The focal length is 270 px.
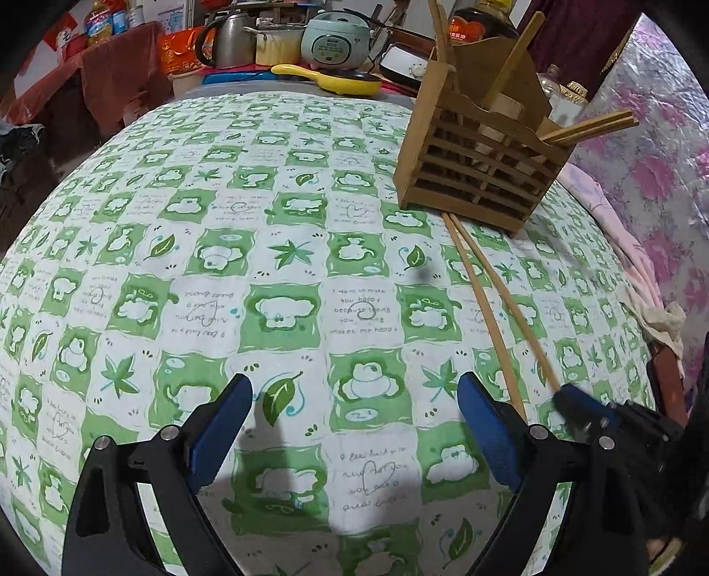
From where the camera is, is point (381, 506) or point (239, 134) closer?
point (381, 506)

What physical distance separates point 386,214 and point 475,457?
0.647ft

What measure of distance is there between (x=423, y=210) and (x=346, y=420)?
197 millimetres

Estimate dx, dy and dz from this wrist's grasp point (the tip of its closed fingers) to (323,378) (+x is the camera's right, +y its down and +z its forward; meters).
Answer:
(-0.016, 0.005, 0.006)

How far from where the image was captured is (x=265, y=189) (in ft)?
0.693

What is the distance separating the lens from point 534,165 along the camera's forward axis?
18.8 centimetres

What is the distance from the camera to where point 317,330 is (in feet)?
0.495

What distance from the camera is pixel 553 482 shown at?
1.77 inches

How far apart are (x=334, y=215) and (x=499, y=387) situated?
17.6 cm

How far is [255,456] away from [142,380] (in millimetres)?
73

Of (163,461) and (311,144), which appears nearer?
(163,461)

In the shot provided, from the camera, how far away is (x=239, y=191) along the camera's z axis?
0.205m

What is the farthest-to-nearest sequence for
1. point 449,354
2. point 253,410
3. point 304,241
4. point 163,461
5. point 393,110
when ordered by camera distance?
1. point 393,110
2. point 304,241
3. point 449,354
4. point 253,410
5. point 163,461

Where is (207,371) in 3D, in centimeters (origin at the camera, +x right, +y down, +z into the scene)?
(-7.6, 3.6, 12.2)

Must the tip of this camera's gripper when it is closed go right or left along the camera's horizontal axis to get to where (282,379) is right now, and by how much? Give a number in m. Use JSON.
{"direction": "left", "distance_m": 0.037}

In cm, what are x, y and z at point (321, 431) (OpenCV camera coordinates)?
(-1.7, 6.3, 12.1)

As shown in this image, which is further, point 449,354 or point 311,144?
point 311,144

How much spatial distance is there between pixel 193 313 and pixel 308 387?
0.258 ft

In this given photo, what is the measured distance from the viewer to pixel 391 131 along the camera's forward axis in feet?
1.152

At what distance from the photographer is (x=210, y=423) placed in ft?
0.243

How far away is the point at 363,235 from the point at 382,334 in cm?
8.3

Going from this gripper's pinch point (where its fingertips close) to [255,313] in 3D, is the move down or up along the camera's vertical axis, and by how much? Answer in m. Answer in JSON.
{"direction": "up", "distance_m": 0.028}

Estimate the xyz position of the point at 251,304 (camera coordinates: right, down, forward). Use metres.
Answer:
(-0.060, 0.002, 0.150)

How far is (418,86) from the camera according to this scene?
2.036 ft

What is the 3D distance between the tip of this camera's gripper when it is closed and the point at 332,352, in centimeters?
2.1

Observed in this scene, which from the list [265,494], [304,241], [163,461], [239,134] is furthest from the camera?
[239,134]

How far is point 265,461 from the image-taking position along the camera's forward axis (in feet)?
0.347
